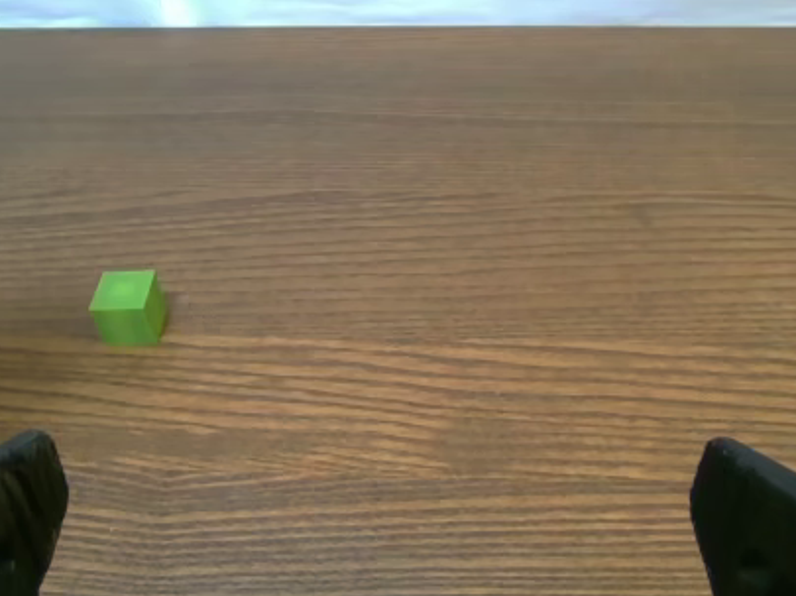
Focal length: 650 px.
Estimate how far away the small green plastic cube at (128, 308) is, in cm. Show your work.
Real size: about 3.5 cm
Opposite edges: (91, 310), (166, 306)
Size in the image = sqrt((166 - 91)^2 + (310 - 306)^2) = 75 px
Distance from the camera = focal length * real size / size in the image = 650 * 3.5 / 75 = 30.3 cm
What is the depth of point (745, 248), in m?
0.365
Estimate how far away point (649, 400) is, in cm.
29.0
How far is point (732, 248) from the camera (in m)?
0.365
